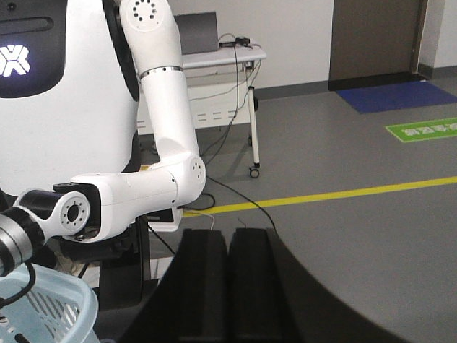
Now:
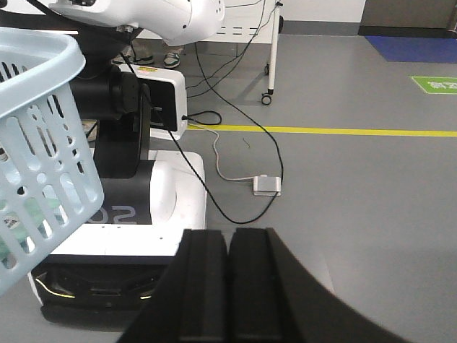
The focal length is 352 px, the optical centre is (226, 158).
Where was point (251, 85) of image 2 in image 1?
[238, 160]
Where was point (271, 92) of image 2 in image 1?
[258, 165]
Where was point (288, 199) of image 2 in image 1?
hidden
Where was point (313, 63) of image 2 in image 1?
[292, 127]
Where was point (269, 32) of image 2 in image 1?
[247, 112]
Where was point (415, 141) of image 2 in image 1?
[401, 195]
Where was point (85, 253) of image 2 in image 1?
out of view
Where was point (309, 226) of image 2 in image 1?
hidden
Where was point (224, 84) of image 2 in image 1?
[213, 163]
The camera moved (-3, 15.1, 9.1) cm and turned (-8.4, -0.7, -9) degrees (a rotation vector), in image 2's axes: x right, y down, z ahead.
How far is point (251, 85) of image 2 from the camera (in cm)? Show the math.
Match in image 1: (238, 160)
Lens distortion: small
Corrected for the turn = (238, 160) rotated by (8.4, 0.7, 9) degrees = (246, 110)
Parallax in y = 110 - 85 = 25 px
Pixels from centre = 110 - 158 = -48 px
Depth = (focal length · move down - pixels from centre · move ahead) / parallax = (352 · 15.1 - (-48) · 9.1) / 25 = (5315.2 - (-436.8)) / 25 = 5752 / 25 = 230.1 cm
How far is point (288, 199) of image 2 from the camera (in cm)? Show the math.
Match in image 1: hidden, so can't triangulate
Estimated depth ≈ 142.4 cm
